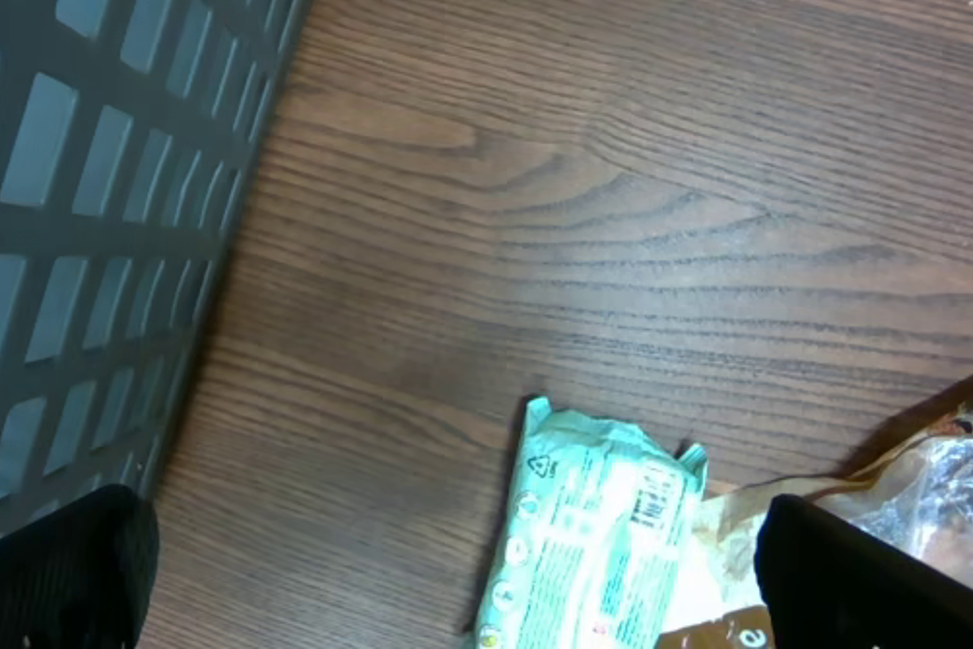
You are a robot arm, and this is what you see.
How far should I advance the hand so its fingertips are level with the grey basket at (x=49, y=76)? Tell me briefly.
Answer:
I'd say 5.6 cm.
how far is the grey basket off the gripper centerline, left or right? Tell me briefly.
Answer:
Estimate: 7.5 cm to the left.
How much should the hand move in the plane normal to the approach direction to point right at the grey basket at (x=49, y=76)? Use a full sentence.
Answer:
The gripper should go 7.5 cm to the left and 5.8 cm up.
